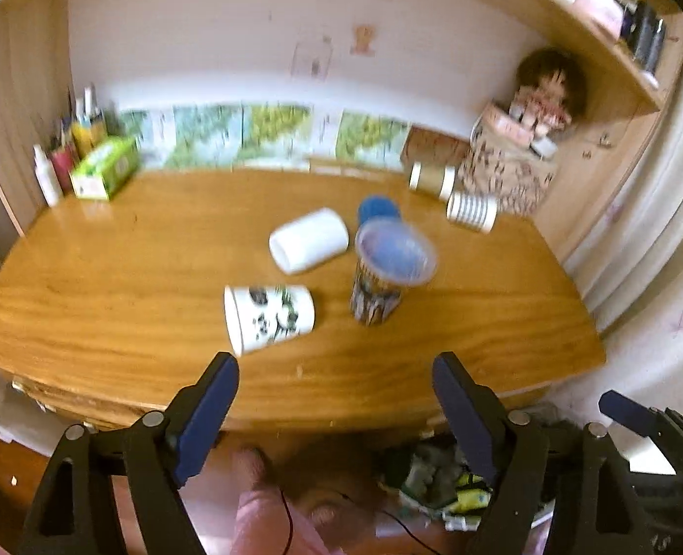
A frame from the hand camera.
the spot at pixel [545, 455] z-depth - 54 millimetres
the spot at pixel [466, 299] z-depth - 434 millimetres
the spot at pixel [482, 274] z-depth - 479 millimetres
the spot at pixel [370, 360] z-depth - 342 millimetres
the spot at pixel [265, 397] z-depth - 290 millimetres
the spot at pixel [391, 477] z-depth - 725 millimetres
